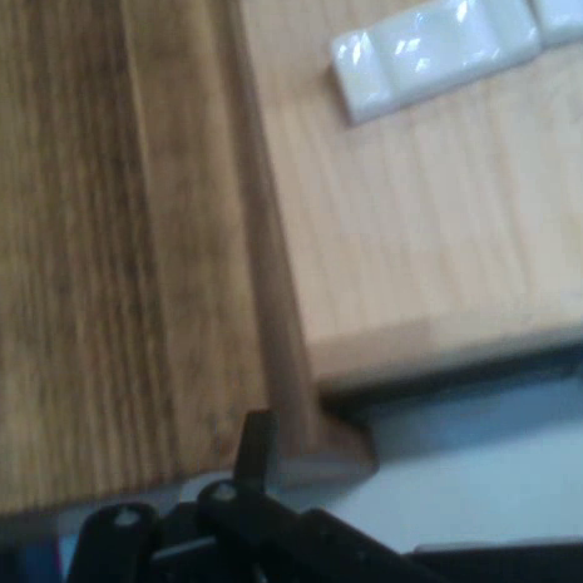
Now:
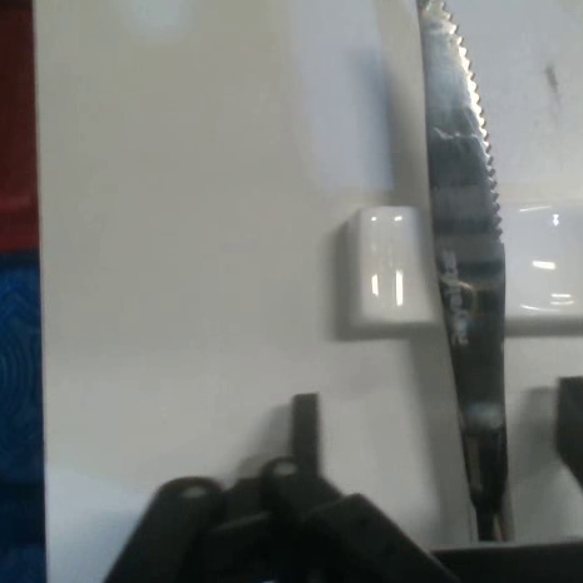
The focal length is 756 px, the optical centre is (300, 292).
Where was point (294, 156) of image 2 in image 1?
out of view
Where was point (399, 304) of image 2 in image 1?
out of view
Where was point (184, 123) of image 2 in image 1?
out of view
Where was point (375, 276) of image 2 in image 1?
out of view
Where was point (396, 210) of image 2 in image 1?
out of view
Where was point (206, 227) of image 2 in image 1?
out of view
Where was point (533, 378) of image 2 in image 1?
out of view
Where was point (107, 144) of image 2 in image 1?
out of view
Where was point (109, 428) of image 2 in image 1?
out of view
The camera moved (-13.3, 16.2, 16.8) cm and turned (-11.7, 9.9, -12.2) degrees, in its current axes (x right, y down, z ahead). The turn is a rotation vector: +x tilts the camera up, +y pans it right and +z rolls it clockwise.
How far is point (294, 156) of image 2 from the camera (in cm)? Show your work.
Same point in image 1: out of view, so can't triangulate
Estimated depth ≈ 22.0 cm
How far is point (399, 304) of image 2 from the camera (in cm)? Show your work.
Same point in image 1: out of view, so can't triangulate
Estimated depth ≈ 19.9 cm
